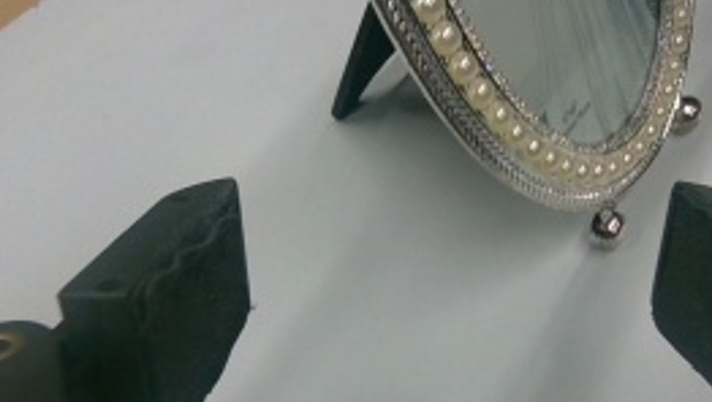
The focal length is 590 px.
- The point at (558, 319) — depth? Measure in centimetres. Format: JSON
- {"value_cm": 16.8}
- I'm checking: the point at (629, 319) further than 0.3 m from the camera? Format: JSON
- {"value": false}
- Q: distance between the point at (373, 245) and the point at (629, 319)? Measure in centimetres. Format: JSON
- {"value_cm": 8.5}
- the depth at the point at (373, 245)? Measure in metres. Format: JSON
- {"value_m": 0.202}
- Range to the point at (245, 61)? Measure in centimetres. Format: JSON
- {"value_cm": 28.9}
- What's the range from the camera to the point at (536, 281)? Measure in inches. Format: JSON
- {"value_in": 7.0}
